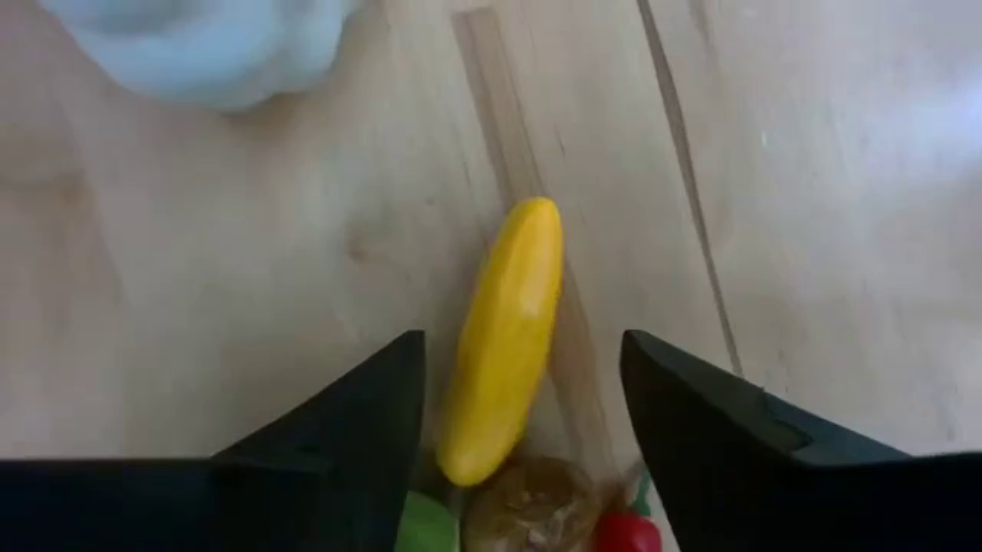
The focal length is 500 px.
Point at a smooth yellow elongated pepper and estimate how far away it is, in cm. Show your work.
Position in the image: (507, 336)
Opposite edges: (463, 485), (548, 200)
Span in pixels = √((548 - 463)² + (485 - 200)²) = 297 px
Actual span ≈ 6.1 cm
Depth = focal length × actual span / span in pixels = 500 × 6.1 / 297 = 10.3 cm
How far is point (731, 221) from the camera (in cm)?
11.9
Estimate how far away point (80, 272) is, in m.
0.109
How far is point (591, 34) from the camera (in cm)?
11.6
